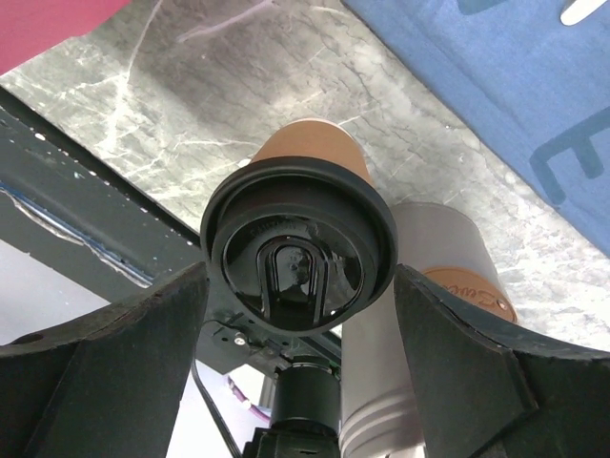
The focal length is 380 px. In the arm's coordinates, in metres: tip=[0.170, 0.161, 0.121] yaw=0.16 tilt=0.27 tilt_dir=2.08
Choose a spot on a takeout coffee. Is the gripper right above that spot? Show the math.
Takeout coffee: pixel (301, 244)
Where the gripper would land: (301, 259)
Error right in the picture ~ 0.000 m
Error up in the picture ~ 0.008 m
Picture right, in the arm's axes = (cos(yaw), sin(yaw)) = (cos(0.16), sin(0.16)) = (0.987, 0.159)
Picture up, in the arm's axes = (-sin(yaw), cos(yaw)) = (-0.159, 0.987)
Move = error right * picture right + error up * picture up = 0.000 * (0.987, 0.159) + 0.008 * (-0.159, 0.987) = (-0.001, 0.008) m
New position = tip + move = (0.170, 0.161) + (-0.001, 0.008) = (0.169, 0.169) m
Distance to move = sqrt((-0.001)**2 + 0.008**2) = 0.008 m
Lined up (within 0.02 m)? 0.008 < 0.02, so yes
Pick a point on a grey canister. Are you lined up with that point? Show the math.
Grey canister: pixel (434, 237)
Where the gripper would land: (301, 259)
Error right in the picture ~ 0.071 m
Error up in the picture ~ -0.034 m (measured in the arm's xy plane; from this camera angle, the point appears above the landing spot)
Picture right, in the arm's axes = (cos(yaw), sin(yaw)) = (cos(0.16), sin(0.16)) = (0.987, 0.159)
Picture up, in the arm's axes = (-sin(yaw), cos(yaw)) = (-0.159, 0.987)
Move = error right * picture right + error up * picture up = 0.071 * (0.987, 0.159) + (-0.034) * (-0.159, 0.987) = (0.075, -0.022) m
New position = tip + move = (0.170, 0.161) + (0.075, -0.022) = (0.245, 0.139) m
Distance to move = sqrt(0.075**2 + (-0.022)**2) = 0.078 m
Lined up (within 0.02 m)? 0.078 >= 0.02, so no
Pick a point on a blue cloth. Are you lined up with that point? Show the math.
Blue cloth: pixel (477, 76)
Where the gripper would land: (301, 259)
Error right in the picture ~ 0.084 m
Error up in the picture ~ 0.051 m
Picture right, in the arm's axes = (cos(yaw), sin(yaw)) = (cos(0.16), sin(0.16)) = (0.987, 0.159)
Picture up, in the arm's axes = (-sin(yaw), cos(yaw)) = (-0.159, 0.987)
Move = error right * picture right + error up * picture up = 0.084 * (0.987, 0.159) + 0.051 * (-0.159, 0.987) = (0.075, 0.064) m
New position = tip + move = (0.170, 0.161) + (0.075, 0.064) = (0.245, 0.225) m
Distance to move = sqrt(0.075**2 + 0.064**2) = 0.099 m
Lined up (within 0.02 m)? 0.099 >= 0.02, so no
